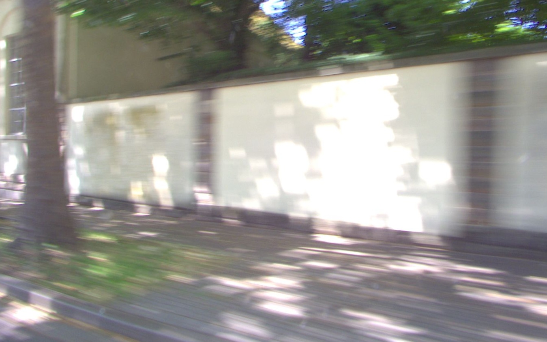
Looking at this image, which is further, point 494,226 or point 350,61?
point 350,61

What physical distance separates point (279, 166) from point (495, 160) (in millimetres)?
3670

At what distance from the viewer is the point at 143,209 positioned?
9936 mm

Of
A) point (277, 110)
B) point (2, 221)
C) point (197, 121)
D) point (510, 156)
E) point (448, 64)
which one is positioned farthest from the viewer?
point (2, 221)

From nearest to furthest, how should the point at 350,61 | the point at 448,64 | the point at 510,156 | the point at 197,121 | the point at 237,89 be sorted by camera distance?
the point at 510,156, the point at 448,64, the point at 350,61, the point at 237,89, the point at 197,121

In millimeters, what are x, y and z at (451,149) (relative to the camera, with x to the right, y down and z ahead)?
(2585, -291, 5562)

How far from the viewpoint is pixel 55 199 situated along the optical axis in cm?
593

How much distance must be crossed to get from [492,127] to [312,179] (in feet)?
9.92

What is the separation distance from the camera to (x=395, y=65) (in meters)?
5.95

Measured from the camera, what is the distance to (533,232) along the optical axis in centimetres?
494

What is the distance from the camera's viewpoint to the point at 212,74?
8.58 m

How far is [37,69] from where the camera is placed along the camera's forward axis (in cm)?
562

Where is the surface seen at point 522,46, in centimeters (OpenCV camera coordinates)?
(327, -156, 493)

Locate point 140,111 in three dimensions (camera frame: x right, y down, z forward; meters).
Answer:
(-3.22, -1.41, 9.97)

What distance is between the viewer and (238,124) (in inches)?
317

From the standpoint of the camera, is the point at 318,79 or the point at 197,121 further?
the point at 197,121

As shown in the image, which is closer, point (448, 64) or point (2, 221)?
point (448, 64)

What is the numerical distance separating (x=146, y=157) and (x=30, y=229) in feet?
13.7

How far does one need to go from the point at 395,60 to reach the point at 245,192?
3.80 meters

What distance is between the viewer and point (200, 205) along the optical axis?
872 centimetres

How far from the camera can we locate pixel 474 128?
17.4 ft

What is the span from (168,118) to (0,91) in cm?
886

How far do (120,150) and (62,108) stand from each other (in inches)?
185
